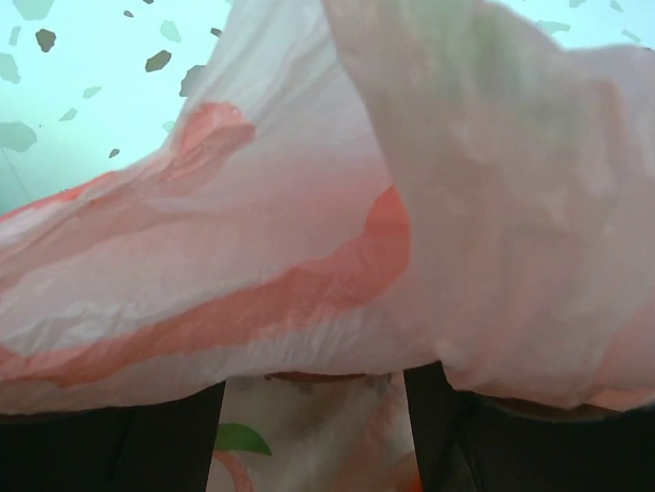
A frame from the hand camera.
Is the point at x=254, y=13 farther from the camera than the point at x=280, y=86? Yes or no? Yes.
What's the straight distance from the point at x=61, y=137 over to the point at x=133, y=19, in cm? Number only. 7
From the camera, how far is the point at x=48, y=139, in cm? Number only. 18
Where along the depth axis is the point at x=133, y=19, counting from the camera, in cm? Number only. 20
